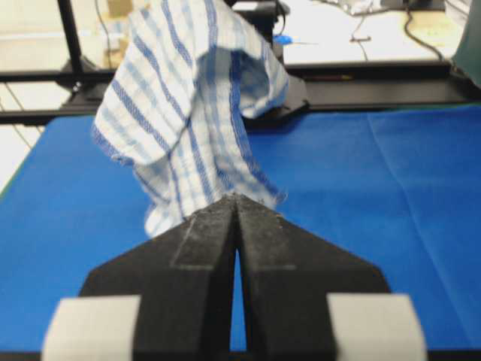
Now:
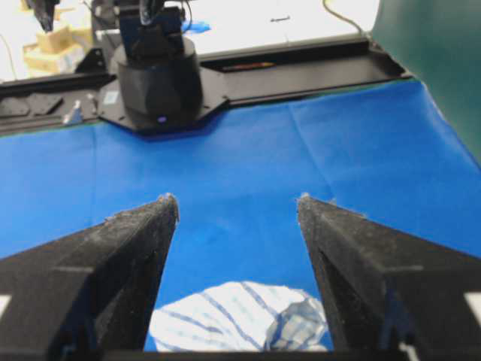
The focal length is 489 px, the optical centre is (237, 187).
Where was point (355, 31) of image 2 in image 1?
[435, 56]
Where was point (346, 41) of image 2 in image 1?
[427, 64]
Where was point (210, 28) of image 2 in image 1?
[291, 41]
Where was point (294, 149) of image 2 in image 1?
[369, 155]
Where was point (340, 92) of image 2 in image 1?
[418, 108]
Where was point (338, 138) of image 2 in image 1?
[414, 149]
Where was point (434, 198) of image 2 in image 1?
out of view
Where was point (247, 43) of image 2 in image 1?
[327, 58]
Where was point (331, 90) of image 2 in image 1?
[409, 106]
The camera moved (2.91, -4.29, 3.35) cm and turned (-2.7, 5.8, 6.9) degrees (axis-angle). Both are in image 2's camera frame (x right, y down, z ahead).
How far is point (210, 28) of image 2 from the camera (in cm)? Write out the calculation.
Match in image 1: (291, 41)
Lens distortion: small
With the camera's turn undone = (291, 41) rotated by (2.7, -5.8, -6.9) degrees = (222, 14)
Parallax in y = 14 - 28 = -14 px
Pixels from centre = 14 - 187 = -173 px
Depth = (focal length * move down - pixels from centre * move ahead) / parallax = (489 * (-4.29) - (-173) * 3.35) / (-14) = (-2097.81 - (-579.55)) / (-14) = -1518.26 / (-14) = 108.4 cm
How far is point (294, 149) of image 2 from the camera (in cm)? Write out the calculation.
Match in image 1: (369, 155)
Lens distortion: small
With the camera's turn undone = (369, 155) rotated by (2.7, -5.8, -6.9) degrees = (312, 120)
Parallax in y = 120 - 149 = -29 px
Pixels from centre = 120 - 187 = -67 px
Depth = (focal length * move down - pixels from centre * move ahead) / parallax = (489 * (-4.29) - (-67) * 3.35) / (-29) = (-2097.81 - (-224.45)) / (-29) = -1873.36 / (-29) = 64.6 cm
